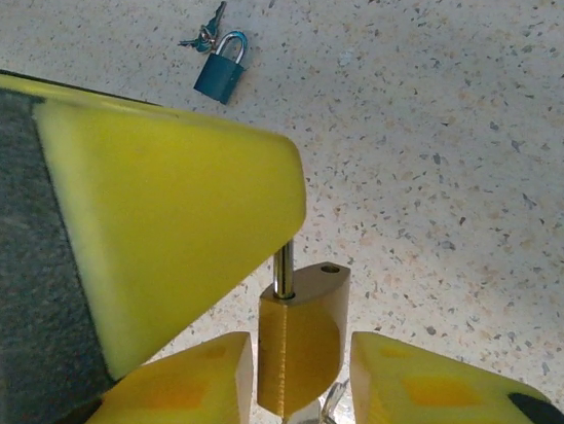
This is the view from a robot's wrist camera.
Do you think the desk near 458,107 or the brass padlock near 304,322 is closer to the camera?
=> the brass padlock
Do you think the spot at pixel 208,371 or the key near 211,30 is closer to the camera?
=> the spot at pixel 208,371
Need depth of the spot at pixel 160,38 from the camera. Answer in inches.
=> 10.9 in
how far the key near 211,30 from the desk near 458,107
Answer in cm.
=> 15.8 cm
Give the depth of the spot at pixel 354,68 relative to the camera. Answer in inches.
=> 7.9 in
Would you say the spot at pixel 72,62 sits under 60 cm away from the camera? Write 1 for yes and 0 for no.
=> 1
